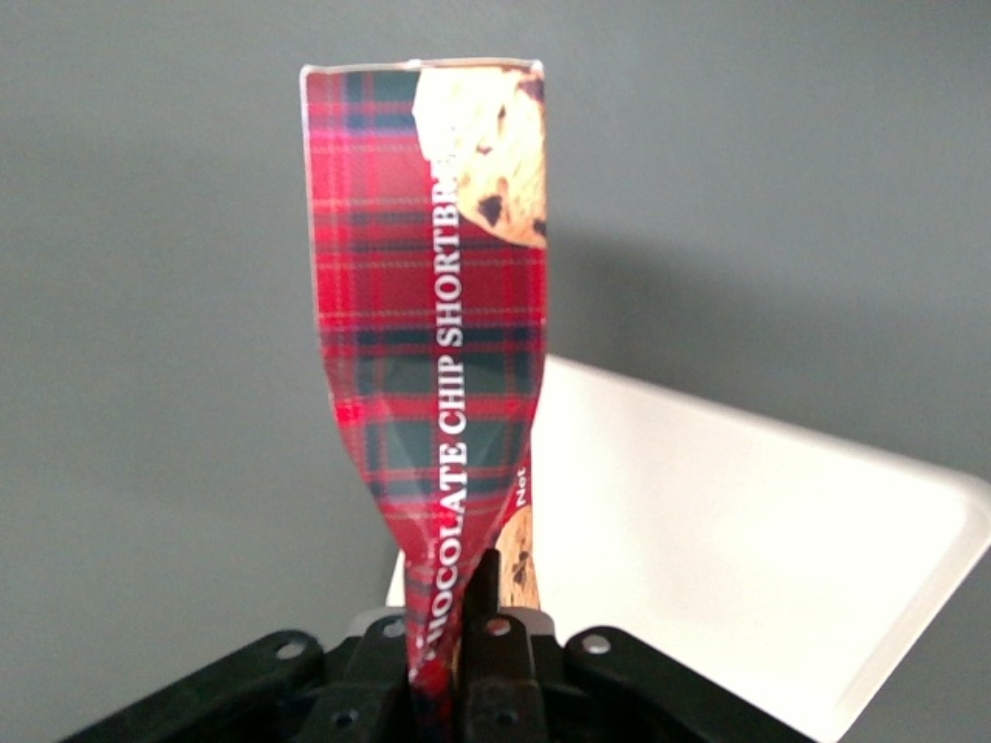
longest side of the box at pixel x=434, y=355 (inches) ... 4
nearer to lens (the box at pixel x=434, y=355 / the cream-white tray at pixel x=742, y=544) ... box
